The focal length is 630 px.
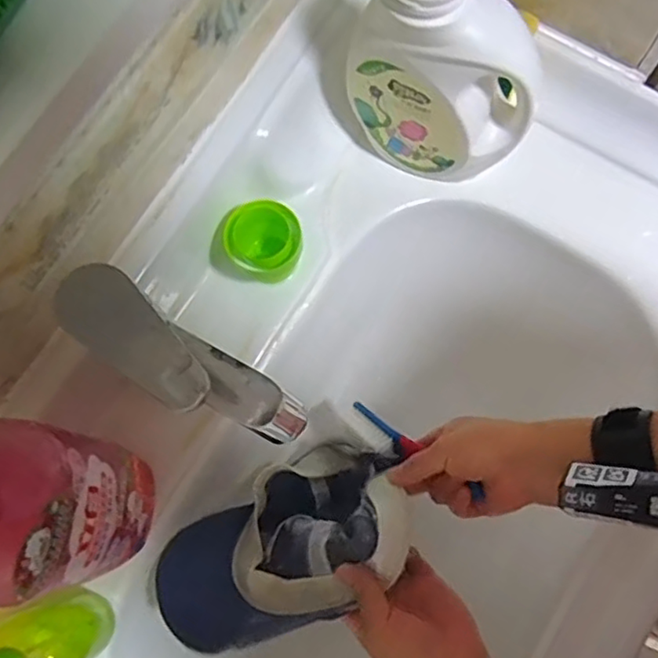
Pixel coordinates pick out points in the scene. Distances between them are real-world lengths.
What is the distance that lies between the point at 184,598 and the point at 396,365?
0.31 meters

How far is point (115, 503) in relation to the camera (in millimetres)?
406

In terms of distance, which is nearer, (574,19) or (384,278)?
(574,19)

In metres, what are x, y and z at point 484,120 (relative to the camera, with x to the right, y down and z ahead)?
(0.123, -0.164, 0.511)

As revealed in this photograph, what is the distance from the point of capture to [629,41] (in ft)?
1.71

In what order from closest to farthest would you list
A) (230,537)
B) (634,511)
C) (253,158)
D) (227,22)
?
(634,511), (227,22), (253,158), (230,537)

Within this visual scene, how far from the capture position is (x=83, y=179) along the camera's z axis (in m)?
0.41

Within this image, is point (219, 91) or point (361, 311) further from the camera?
point (361, 311)

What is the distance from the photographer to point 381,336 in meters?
0.67

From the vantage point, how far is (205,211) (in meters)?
0.52

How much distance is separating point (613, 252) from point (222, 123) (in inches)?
13.59

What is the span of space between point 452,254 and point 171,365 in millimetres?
354

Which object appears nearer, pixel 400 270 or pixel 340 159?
pixel 340 159

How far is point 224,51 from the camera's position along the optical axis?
46.1 cm

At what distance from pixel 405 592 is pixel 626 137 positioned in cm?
42.5

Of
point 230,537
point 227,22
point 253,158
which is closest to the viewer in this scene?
point 227,22

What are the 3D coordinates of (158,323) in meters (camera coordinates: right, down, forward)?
(-0.090, -0.003, 0.339)

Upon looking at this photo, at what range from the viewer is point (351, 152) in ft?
1.87

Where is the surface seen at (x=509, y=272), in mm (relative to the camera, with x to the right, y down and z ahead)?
(169, -52, 592)

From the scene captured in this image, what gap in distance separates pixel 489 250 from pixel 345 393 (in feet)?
0.71

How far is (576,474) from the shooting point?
0.38 meters

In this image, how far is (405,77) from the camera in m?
0.46

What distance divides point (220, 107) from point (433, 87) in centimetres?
15.9
